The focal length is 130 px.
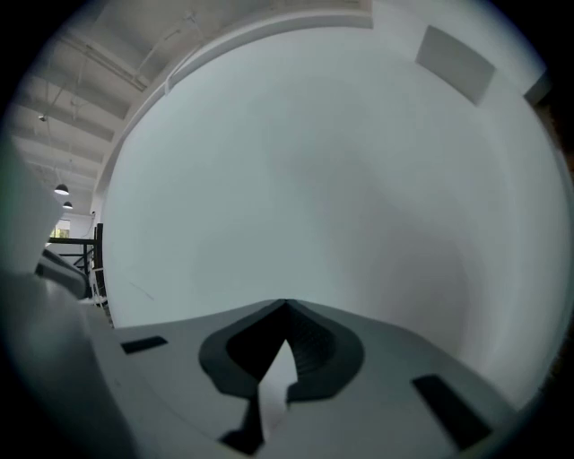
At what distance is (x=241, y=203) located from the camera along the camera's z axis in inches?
8.47

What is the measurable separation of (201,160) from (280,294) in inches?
12.61

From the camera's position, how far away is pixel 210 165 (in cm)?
24.5

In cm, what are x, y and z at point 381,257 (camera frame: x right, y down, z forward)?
(12.3, 3.7, 15.5)

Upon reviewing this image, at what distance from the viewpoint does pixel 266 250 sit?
197 millimetres

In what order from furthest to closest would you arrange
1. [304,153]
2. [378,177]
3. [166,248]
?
[166,248], [304,153], [378,177]

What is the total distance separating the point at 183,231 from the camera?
0.821 ft

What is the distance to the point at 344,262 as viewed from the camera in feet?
0.55

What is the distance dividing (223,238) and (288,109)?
0.27 m

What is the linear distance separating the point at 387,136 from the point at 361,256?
0.20 metres

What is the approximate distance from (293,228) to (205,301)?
222 millimetres

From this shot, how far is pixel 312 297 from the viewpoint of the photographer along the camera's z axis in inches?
6.81

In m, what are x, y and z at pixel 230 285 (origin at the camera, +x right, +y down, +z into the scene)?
(-0.097, 0.094, 0.208)

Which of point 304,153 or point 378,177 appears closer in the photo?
point 378,177

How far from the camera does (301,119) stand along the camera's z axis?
0.660 ft

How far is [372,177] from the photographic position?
166mm

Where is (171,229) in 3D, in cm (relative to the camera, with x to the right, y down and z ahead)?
(-27.6, 0.1, 26.4)

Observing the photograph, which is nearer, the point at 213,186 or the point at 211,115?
the point at 213,186

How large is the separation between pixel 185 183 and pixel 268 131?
0.731 ft

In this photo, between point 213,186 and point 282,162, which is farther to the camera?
point 213,186

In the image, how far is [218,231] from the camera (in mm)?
223

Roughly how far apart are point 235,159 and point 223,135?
8.6cm

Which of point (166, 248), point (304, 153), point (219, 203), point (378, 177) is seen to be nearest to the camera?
point (378, 177)
